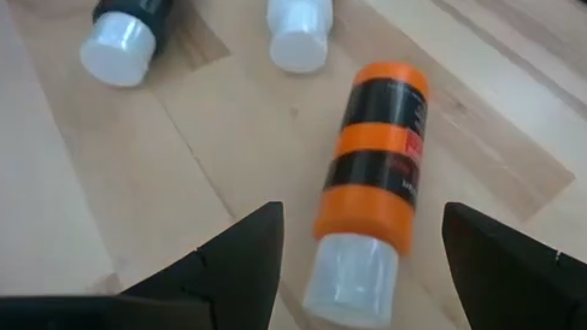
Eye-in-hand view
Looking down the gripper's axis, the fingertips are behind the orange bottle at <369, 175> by 2 cm.
